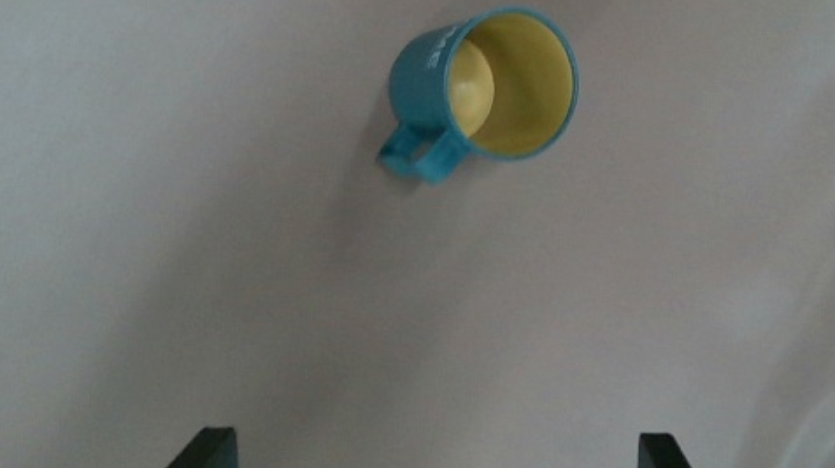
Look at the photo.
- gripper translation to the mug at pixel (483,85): Right 10 mm, up 104 mm, forward 290 mm
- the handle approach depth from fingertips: 213 mm
